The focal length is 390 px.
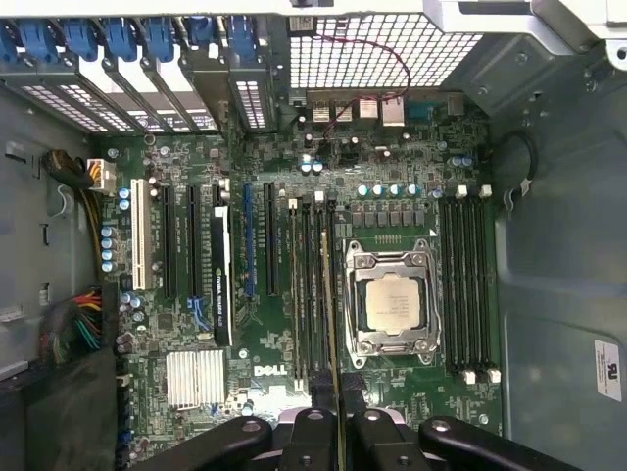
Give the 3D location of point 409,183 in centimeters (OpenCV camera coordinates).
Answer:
(8.0, -4.7, 32.2)

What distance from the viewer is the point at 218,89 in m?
0.232

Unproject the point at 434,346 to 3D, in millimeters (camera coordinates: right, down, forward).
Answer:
(98, 86, 314)

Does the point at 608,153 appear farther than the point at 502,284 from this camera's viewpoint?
No

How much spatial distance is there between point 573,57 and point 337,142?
16.9 cm

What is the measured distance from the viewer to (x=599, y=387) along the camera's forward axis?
218 mm

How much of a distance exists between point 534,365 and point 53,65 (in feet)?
1.179

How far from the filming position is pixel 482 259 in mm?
320

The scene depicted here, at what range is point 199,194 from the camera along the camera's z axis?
12.25 inches

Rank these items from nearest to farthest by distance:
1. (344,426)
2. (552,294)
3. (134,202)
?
(344,426)
(552,294)
(134,202)

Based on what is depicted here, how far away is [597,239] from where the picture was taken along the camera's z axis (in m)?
0.219

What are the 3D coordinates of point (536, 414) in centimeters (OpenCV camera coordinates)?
(16.3, 12.7, 27.9)

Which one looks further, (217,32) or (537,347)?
(537,347)

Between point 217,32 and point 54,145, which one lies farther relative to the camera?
point 54,145

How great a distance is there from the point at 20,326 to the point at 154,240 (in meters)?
0.108

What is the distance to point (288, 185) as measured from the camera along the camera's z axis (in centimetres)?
31.8

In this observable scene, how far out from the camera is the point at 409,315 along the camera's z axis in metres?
0.311

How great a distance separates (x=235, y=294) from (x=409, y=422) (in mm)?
185

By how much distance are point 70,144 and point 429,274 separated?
11.47 inches

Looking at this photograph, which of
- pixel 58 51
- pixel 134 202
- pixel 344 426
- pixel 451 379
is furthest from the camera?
pixel 451 379

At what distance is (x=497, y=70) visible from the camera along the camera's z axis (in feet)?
0.776

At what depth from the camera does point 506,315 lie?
31.3 centimetres

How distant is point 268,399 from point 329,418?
0.215 m
